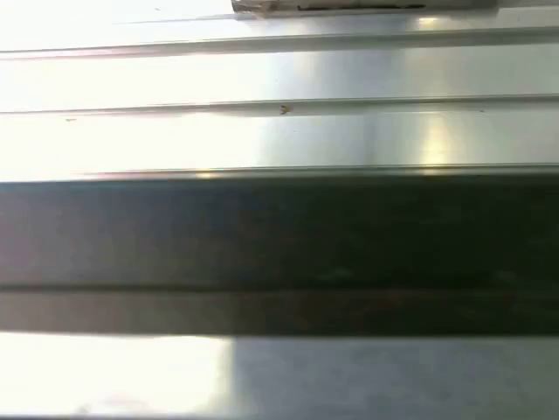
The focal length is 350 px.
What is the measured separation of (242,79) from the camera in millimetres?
210

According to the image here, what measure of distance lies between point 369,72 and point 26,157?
0.22 meters

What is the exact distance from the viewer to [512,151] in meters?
0.20

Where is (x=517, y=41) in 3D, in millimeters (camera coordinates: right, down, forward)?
(140, -100, 200)

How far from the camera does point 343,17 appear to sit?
20.8 cm

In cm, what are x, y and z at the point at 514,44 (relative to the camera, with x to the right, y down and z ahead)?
(13.8, -9.9, 20.0)

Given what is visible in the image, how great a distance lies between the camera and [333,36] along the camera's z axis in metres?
0.21

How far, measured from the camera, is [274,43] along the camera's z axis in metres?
0.21

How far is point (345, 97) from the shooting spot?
0.21 meters

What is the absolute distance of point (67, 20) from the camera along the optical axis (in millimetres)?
217

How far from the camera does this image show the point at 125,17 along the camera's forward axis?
21.5 cm

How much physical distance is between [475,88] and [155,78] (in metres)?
0.19

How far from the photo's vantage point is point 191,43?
21.2 centimetres

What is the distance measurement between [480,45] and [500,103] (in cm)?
3.6

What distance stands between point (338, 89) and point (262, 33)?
0.06 m

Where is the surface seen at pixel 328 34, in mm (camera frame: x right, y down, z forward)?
(31, -108, 207)

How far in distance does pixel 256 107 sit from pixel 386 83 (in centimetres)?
7.9
